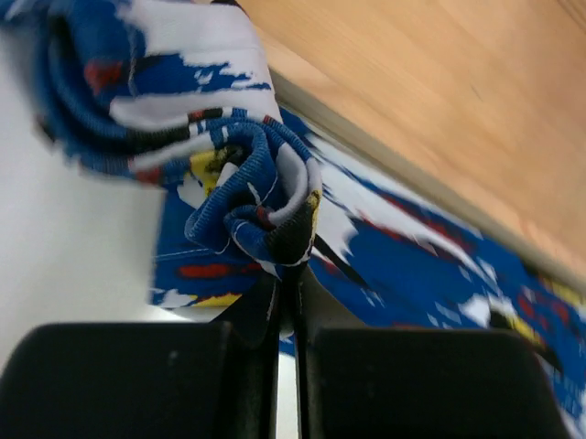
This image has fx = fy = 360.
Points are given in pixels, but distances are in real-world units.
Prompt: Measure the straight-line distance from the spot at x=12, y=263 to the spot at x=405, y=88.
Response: about 308 millimeters

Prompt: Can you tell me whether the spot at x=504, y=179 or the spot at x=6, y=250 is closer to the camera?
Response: the spot at x=6, y=250

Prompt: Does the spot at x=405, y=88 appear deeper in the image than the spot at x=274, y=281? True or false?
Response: true

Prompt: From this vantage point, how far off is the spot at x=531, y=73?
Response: about 334 millimeters

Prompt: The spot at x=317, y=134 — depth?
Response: about 264 millimeters

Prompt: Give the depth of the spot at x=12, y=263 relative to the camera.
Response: about 224 millimeters

